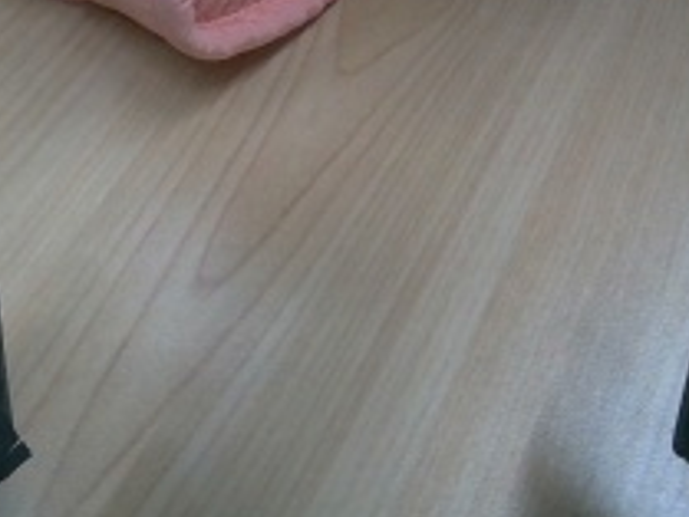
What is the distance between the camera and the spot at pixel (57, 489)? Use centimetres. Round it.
11 centimetres

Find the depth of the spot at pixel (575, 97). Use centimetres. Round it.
16 centimetres

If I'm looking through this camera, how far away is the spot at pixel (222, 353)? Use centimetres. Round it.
12 centimetres

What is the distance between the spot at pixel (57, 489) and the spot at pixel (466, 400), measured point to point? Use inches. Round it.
3 inches

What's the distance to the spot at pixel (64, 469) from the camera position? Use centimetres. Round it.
11 centimetres

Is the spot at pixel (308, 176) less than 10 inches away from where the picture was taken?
Yes

